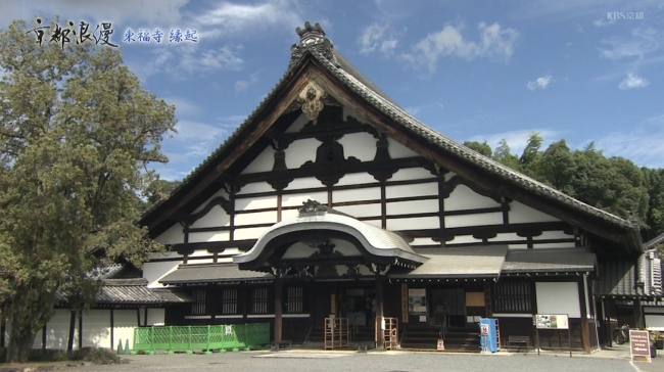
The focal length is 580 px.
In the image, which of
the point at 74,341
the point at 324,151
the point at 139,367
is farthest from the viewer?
the point at 324,151

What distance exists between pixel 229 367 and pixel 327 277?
224 inches

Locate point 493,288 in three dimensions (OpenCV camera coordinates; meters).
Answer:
(4.88, 3.09, 17.53)

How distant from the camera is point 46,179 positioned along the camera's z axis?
13.8 metres

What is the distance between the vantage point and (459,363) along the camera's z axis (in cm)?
1340

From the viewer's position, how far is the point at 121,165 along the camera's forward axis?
1531 centimetres

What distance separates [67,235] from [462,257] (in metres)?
11.1

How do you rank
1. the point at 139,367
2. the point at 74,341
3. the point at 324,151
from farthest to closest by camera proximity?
1. the point at 324,151
2. the point at 74,341
3. the point at 139,367

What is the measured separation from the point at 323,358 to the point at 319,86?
9384 millimetres

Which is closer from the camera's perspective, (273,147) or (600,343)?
(600,343)

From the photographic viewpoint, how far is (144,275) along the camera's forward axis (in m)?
22.9

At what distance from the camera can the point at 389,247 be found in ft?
52.7

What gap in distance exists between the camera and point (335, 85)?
65.2ft

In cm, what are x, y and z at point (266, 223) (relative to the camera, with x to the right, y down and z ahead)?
(-244, 138, 2153)

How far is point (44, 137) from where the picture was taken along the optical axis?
14039mm

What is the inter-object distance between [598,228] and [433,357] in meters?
5.97

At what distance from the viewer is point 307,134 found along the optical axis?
2177 cm

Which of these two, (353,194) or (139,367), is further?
(353,194)

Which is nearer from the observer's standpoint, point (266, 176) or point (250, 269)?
point (250, 269)

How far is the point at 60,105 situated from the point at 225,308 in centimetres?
947

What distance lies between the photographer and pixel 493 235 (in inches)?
719

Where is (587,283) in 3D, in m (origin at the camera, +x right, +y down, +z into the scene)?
(7.46, 2.85, 16.97)

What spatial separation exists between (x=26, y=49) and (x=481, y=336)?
14.9 m
